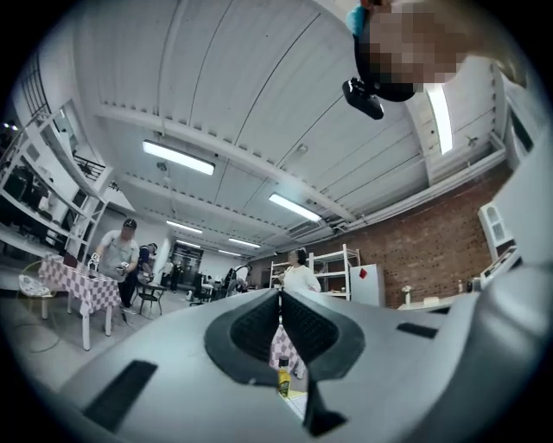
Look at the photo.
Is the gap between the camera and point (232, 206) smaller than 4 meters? Yes.
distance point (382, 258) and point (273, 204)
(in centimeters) Roughly 261.9 centimeters.
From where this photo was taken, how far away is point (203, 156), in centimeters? Roughly 184.8 centimeters.
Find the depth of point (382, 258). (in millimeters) Roughly 2117 millimeters.
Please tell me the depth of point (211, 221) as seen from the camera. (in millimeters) Roughly 4053 millimeters.
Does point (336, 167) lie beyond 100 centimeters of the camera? Yes.
